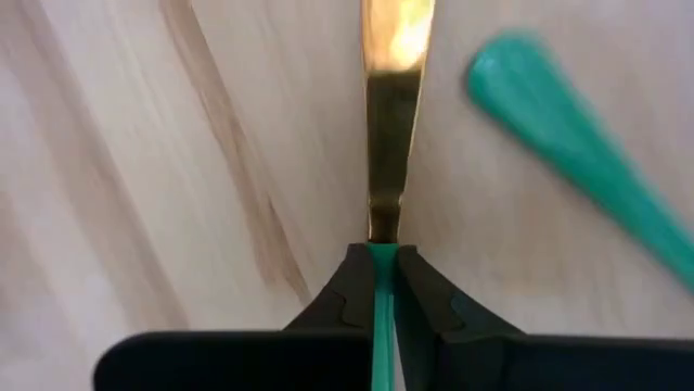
direct distance the gold blade at pixel (x=393, y=129)–pixel (x=228, y=314) (cm): 9
depth of the gold blade at pixel (x=393, y=129) (cm): 11
viewer distance to pixel (x=121, y=329) (cm): 14
